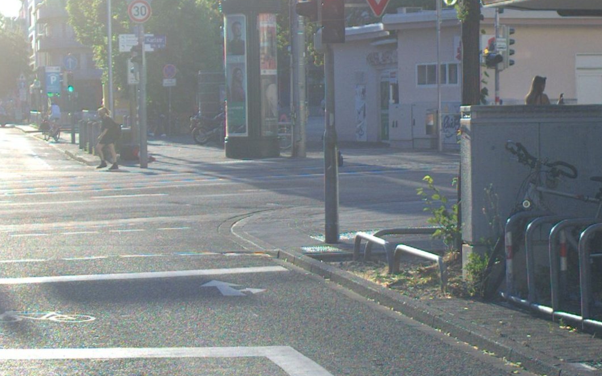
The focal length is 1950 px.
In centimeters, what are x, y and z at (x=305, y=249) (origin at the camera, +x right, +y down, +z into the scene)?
(5, 67, 2118)

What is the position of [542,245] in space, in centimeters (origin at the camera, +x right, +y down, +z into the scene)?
(172, 41, 1386)

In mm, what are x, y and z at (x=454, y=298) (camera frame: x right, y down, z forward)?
(1231, 878, 15670)

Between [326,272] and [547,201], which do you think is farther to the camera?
[326,272]

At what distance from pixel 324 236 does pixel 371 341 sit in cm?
1003

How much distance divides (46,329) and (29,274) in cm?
452

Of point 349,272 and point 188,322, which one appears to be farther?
point 349,272

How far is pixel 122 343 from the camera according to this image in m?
13.1

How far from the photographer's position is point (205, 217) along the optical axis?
27.4 meters

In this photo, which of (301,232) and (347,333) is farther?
(301,232)

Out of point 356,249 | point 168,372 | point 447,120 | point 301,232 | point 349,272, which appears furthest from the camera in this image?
point 447,120

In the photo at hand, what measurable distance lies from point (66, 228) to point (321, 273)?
7447 millimetres

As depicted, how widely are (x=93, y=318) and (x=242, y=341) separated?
5.88 ft

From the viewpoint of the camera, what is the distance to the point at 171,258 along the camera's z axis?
2150 cm

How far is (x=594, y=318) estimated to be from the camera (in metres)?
13.9

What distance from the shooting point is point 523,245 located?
46.7 ft

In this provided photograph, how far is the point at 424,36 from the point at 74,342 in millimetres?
46257

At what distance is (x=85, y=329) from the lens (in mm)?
13866

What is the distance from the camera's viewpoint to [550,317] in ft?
45.6

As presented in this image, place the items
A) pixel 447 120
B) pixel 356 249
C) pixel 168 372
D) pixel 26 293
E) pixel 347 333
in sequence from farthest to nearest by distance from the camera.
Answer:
pixel 447 120
pixel 356 249
pixel 26 293
pixel 347 333
pixel 168 372

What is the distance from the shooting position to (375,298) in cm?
1655

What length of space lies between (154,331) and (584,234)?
136 inches

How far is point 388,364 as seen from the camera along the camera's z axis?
12070 millimetres
